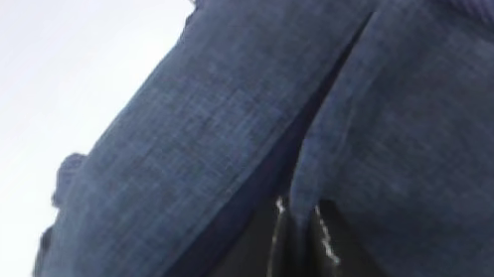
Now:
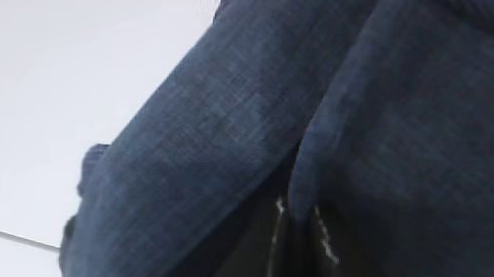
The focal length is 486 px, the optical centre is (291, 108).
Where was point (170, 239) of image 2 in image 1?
moved
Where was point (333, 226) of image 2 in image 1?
on the gripper
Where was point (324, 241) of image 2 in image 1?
on the gripper
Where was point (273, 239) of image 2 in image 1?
on the gripper
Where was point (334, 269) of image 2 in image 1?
on the gripper
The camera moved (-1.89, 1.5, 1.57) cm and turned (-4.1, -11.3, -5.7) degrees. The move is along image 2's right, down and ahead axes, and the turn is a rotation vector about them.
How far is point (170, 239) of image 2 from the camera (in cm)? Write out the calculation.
In image 1: it moved, so can't triangulate
Estimated depth ≈ 10.5 cm
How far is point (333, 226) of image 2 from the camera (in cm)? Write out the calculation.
In image 1: it moves with the camera, so can't triangulate
Estimated depth ≈ 9.8 cm
